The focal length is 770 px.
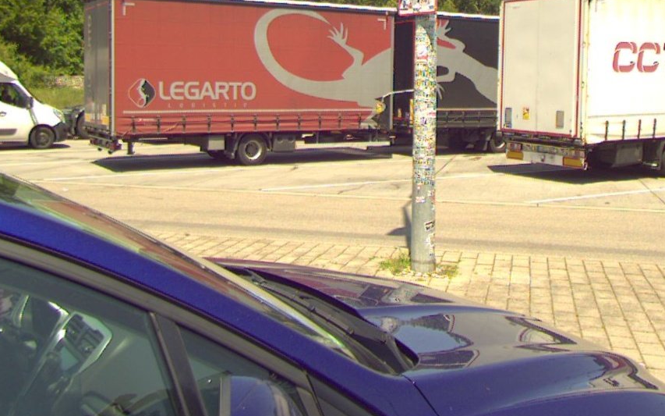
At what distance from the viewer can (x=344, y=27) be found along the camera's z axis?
20.0 metres

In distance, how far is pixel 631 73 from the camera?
16529 mm

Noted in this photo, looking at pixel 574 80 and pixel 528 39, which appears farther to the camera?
pixel 528 39

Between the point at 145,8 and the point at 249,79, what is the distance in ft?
9.91

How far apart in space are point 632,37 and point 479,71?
260 inches

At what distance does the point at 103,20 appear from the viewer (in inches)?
667

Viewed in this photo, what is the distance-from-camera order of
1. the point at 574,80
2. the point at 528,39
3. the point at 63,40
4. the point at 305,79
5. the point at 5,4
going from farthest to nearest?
the point at 63,40 > the point at 5,4 > the point at 305,79 > the point at 528,39 > the point at 574,80

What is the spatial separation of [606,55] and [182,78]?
955 cm

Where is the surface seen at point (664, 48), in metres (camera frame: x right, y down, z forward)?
(7.43, -3.44, 17.02)

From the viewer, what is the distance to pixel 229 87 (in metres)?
18.6

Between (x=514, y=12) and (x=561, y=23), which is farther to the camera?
(x=514, y=12)

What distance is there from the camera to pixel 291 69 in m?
19.4

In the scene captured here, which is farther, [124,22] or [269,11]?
[269,11]

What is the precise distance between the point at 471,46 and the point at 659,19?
6.37 m

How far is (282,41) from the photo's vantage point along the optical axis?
19.1 m

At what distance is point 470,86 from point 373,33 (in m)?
3.65

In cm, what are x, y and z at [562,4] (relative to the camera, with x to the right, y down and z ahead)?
(481, -410, 1580)

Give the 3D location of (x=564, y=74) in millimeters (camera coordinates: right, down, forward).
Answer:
(4864, -2687, 15962)

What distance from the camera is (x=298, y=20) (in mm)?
19264

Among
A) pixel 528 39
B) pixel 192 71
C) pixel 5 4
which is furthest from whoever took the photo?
pixel 5 4

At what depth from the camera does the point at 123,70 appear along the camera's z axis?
56.2ft

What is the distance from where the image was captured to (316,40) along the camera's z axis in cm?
1960

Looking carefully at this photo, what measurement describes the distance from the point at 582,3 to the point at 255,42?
25.6 feet
